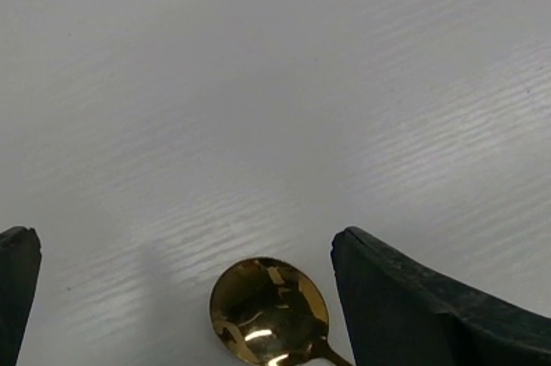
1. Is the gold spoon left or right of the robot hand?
To line up with the gold spoon, the gripper must shift right.
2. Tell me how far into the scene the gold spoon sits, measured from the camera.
The gold spoon has a depth from the camera of 18.8 cm.
